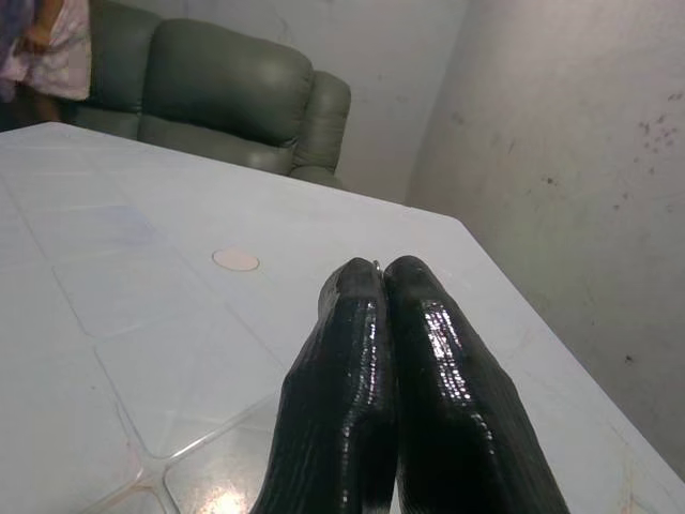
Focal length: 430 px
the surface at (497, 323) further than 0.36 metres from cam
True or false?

True

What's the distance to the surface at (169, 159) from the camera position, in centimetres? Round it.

85 centimetres

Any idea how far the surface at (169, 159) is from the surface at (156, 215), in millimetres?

377 millimetres

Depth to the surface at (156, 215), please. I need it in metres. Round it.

0.52 metres

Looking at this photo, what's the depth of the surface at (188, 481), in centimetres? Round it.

22 centimetres

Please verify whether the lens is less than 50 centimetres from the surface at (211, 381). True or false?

True

